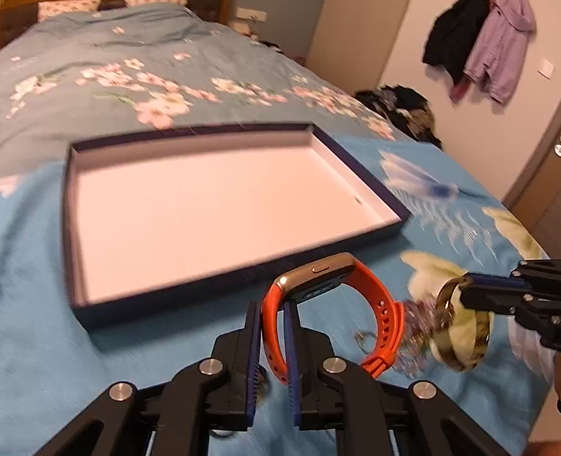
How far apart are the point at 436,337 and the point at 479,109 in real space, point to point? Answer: approximately 171.7 cm
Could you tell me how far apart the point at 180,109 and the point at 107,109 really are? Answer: approximately 14.1 cm
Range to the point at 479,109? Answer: approximately 129.2 cm
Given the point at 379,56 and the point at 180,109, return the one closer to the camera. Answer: the point at 180,109
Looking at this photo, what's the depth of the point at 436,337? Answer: approximately 14.4 cm
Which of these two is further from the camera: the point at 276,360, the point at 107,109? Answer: the point at 107,109
